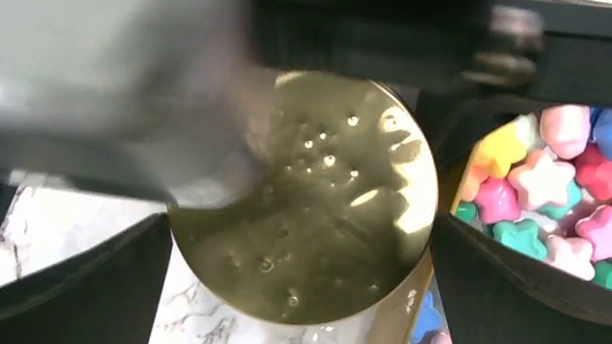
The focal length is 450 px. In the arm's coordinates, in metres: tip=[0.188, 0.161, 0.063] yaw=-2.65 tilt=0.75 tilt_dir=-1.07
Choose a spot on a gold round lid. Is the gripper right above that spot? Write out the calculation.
Gold round lid: pixel (332, 229)
Spot straight below the gripper: (298, 220)
Offset right in the picture ~ 0.011 m
Offset up in the picture ~ 0.001 m
Picture right, in the arm's axes = (cos(yaw), sin(yaw)) = (cos(-2.65), sin(-2.65)) = (-0.882, -0.472)
Picture up, in the arm's axes = (-sin(yaw), cos(yaw)) = (0.472, -0.882)
Move = offset right * picture right + offset up * picture up = 0.011 * (-0.882, -0.472) + 0.001 * (0.472, -0.882) = (-0.009, -0.006) m
Target = tip + move = (0.188, 0.161) + (-0.009, -0.006) = (0.179, 0.155) m
Distance to move = sqrt((-0.009)**2 + (-0.006)**2) = 0.011 m
Lined up (within 0.02 m)? 0.011 < 0.02, so yes
